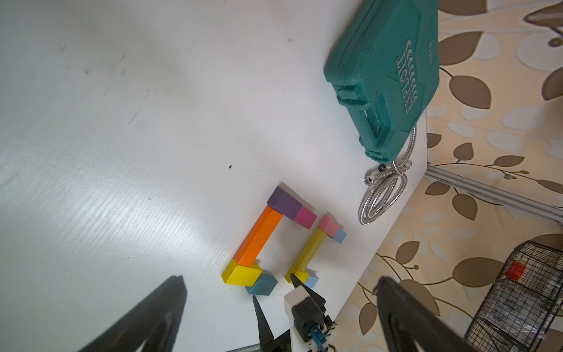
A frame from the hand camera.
Would you say the building blocks at pixel (259, 241) is left or right of the gripper? Left.
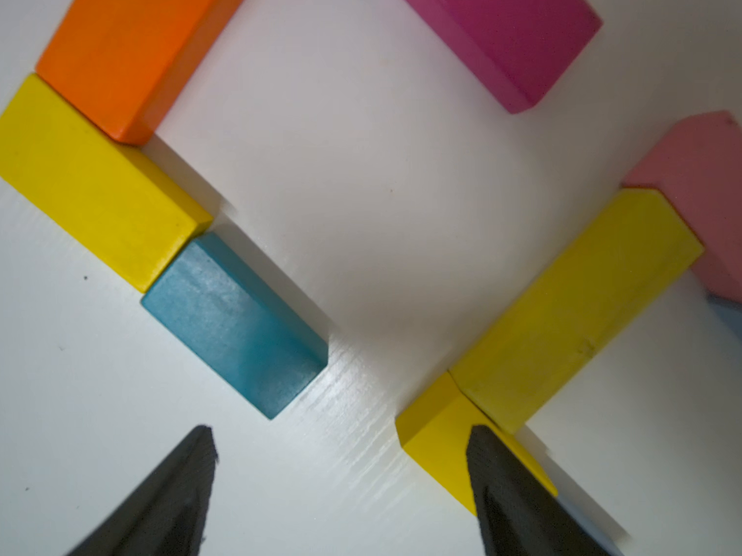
Would you say the teal block at pixel (234, 329) is left or right of the gripper? Left.
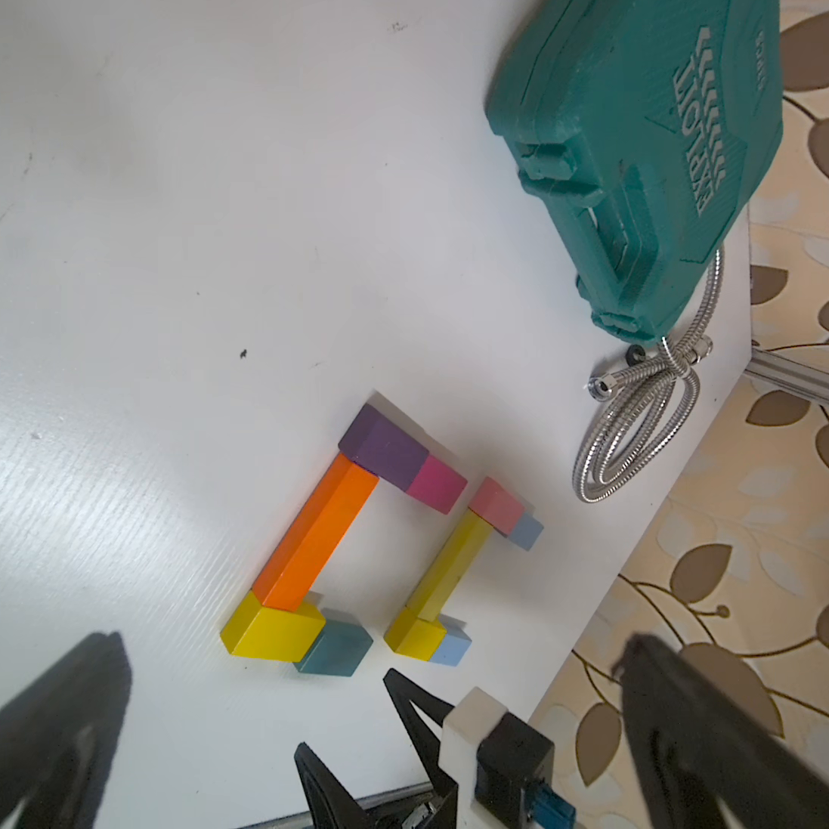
Would you say the orange block at pixel (315, 532) is left or right of the gripper? Left.
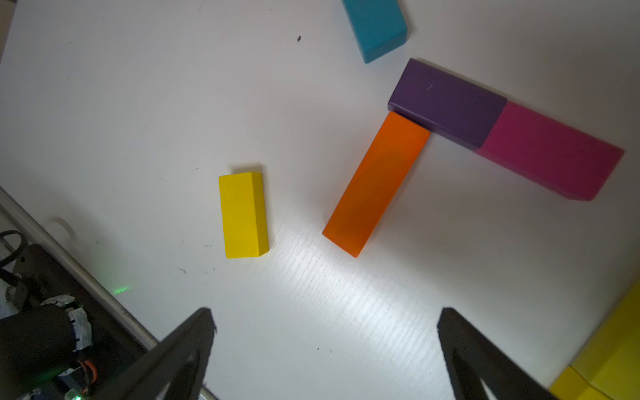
Would you say the purple block at pixel (447, 107) is left or right of the gripper? Right.
